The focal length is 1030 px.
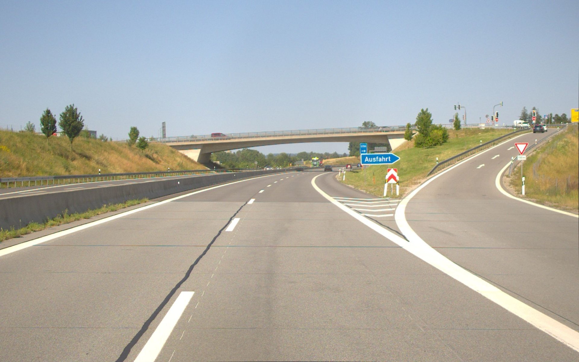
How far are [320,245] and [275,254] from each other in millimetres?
2259

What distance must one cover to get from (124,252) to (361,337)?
30.5 feet

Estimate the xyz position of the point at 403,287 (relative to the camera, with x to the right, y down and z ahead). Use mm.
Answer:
(1470, 1378, 13050)

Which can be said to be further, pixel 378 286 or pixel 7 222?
pixel 7 222

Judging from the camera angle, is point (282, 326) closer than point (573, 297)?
Yes

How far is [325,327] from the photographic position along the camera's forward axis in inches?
385

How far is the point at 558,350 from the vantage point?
873cm

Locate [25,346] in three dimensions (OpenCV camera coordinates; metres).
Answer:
(-2.17, 1.39, 8.56)

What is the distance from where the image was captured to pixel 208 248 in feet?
61.9

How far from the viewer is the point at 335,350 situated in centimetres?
849

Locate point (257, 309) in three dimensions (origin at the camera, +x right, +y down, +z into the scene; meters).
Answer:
(-0.31, 1.38, 10.85)

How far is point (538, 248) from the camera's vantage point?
19.4m

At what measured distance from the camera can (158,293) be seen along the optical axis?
12.2m

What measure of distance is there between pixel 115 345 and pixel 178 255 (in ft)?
27.5

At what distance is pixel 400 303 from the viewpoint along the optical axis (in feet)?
37.6

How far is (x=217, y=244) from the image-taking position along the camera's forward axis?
19.3 m

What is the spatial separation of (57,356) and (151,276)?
19.0 feet

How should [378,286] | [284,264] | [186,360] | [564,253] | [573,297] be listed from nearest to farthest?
[186,360], [573,297], [378,286], [284,264], [564,253]

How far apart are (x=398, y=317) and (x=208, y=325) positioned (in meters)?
2.00

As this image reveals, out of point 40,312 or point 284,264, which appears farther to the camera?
point 284,264

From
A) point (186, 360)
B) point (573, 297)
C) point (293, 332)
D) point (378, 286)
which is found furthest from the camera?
point (378, 286)

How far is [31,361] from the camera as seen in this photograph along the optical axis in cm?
799

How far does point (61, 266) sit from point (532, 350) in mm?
8557
